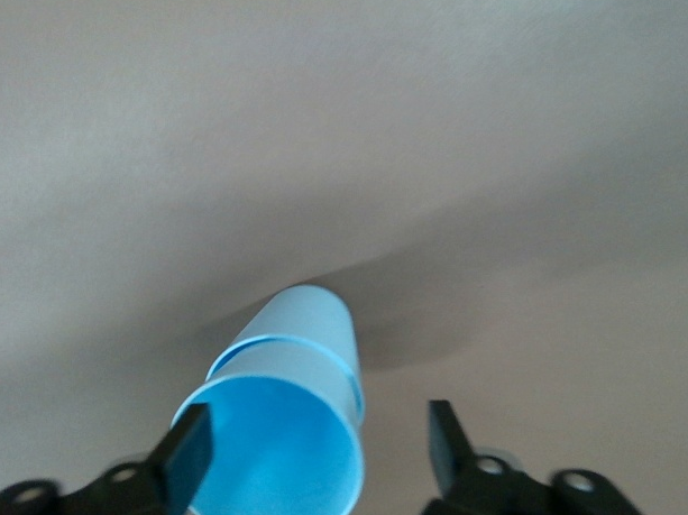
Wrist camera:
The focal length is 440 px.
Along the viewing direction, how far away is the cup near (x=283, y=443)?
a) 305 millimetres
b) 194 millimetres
b)
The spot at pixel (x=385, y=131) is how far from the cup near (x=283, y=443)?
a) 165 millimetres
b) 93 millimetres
a)
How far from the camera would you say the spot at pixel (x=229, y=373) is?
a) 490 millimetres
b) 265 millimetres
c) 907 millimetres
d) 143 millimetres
d)
